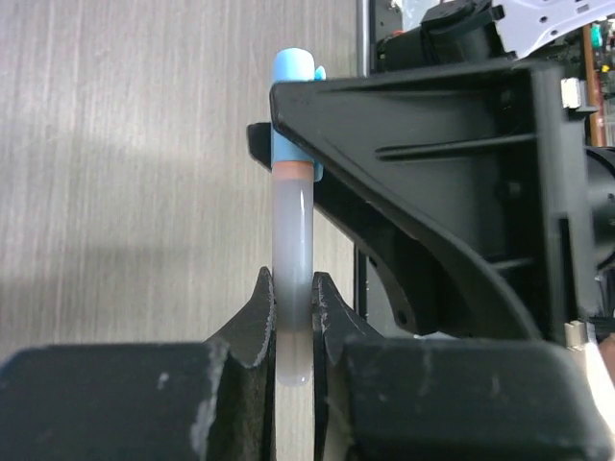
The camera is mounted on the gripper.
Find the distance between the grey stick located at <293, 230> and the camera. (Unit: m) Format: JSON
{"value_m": 0.127}
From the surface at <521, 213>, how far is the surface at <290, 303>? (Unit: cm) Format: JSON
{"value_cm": 8.0}
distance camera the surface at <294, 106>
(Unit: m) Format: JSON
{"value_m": 0.112}
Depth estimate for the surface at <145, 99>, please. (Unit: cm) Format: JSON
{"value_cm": 25.9}
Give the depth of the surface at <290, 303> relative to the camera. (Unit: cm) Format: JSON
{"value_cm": 12.7}
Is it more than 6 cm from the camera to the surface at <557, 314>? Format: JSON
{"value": true}
